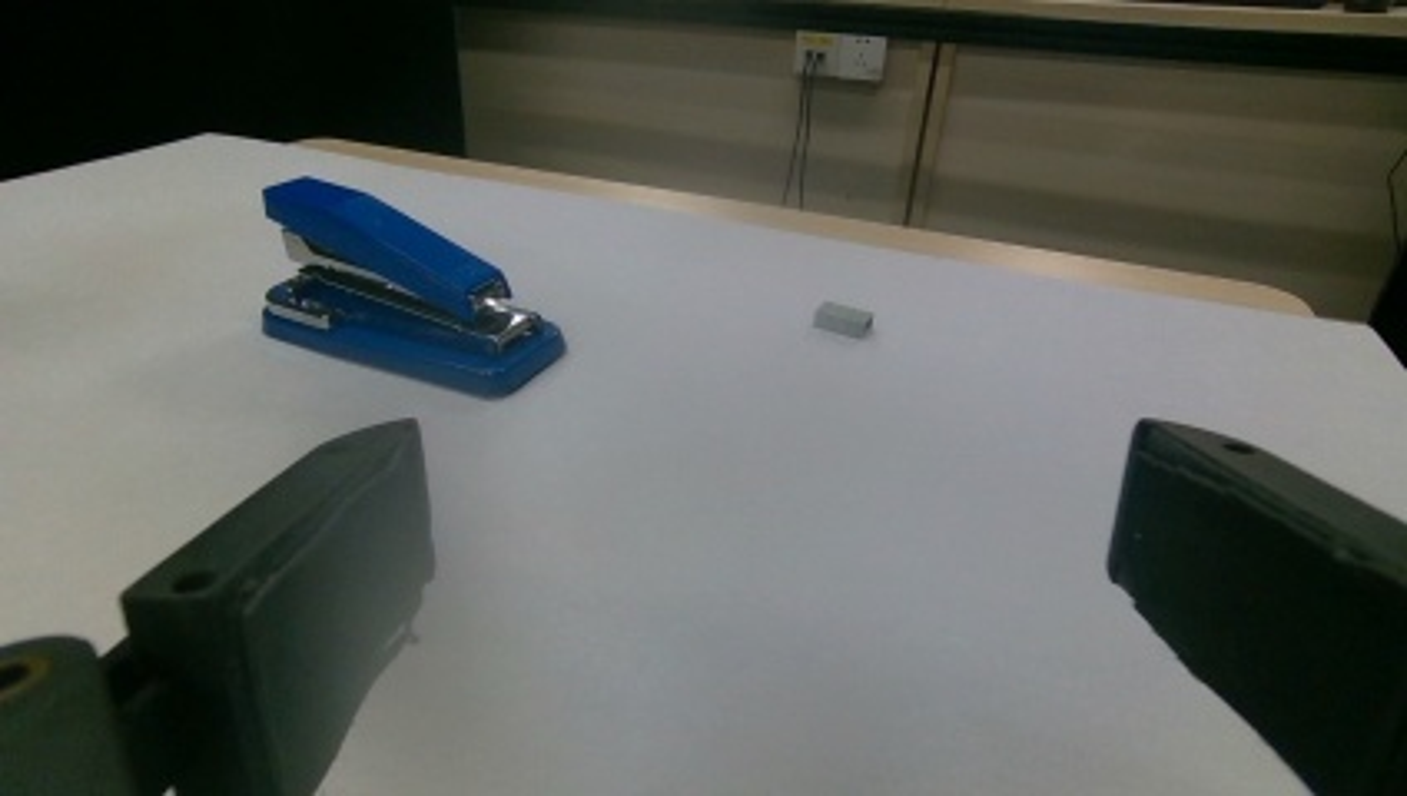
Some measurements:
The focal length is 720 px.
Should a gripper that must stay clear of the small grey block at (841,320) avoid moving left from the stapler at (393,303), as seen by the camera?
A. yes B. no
B. no
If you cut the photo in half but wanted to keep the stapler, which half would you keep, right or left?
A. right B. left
B. left
